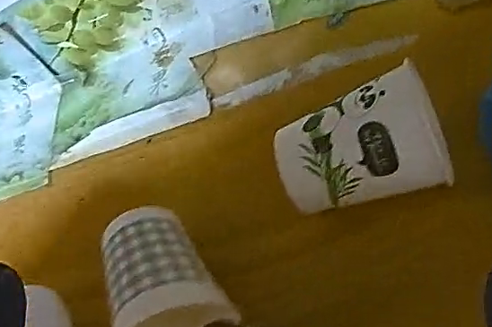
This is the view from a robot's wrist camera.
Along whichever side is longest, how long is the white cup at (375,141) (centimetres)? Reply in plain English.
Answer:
A ruler laid along the white cup at (375,141) would read about 9.1 centimetres.
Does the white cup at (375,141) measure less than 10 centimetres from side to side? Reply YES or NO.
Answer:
YES.
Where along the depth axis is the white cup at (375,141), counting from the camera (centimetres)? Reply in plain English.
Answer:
In this image, the depth of the white cup at (375,141) is roughly 28.3 centimetres.
